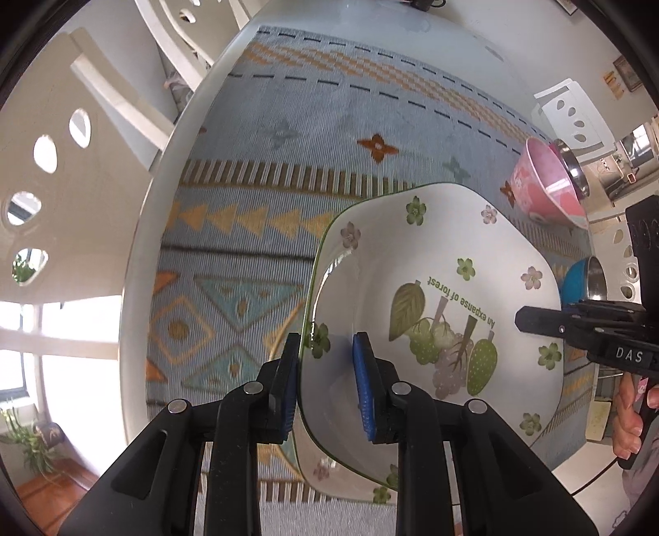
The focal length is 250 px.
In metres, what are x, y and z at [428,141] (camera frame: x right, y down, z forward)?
(0.122, -0.158, 0.259)

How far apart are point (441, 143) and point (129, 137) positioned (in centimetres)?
112.6

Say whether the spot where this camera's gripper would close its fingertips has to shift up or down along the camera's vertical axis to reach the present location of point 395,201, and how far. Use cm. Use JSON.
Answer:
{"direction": "up", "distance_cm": 8.0}

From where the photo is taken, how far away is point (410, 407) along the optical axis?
0.07 m

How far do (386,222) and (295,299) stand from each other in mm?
91

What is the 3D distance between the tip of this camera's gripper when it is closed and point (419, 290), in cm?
7.1

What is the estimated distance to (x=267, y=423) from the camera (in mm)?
67

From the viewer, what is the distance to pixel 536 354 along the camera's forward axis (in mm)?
137

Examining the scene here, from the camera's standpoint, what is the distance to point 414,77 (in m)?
0.29

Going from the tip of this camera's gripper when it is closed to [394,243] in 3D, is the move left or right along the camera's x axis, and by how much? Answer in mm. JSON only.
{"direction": "right", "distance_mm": 42}

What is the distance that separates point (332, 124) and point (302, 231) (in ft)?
0.42

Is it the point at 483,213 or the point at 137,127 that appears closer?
the point at 483,213

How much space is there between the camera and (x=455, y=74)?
12.94 inches

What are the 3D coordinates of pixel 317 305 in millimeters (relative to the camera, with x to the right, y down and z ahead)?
(-5, 16, 123)

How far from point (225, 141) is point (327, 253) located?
0.18 meters

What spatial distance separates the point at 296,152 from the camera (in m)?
0.22

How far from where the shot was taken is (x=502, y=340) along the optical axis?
15.3 cm

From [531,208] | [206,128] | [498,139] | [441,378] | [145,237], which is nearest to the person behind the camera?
[441,378]

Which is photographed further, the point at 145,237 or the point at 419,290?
the point at 145,237

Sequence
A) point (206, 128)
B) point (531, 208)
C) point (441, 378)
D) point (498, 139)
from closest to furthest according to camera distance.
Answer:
point (441, 378) → point (206, 128) → point (531, 208) → point (498, 139)

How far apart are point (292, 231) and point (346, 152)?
0.333 ft

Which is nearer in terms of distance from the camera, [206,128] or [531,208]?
[206,128]

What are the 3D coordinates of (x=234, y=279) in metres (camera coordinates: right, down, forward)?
(-0.072, 0.005, 0.189)

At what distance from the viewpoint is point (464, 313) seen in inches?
6.27

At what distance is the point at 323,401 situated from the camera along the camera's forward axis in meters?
0.11

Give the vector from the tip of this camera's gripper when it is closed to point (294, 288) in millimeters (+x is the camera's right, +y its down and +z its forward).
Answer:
(-26, -22, 66)

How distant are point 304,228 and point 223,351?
0.12 meters
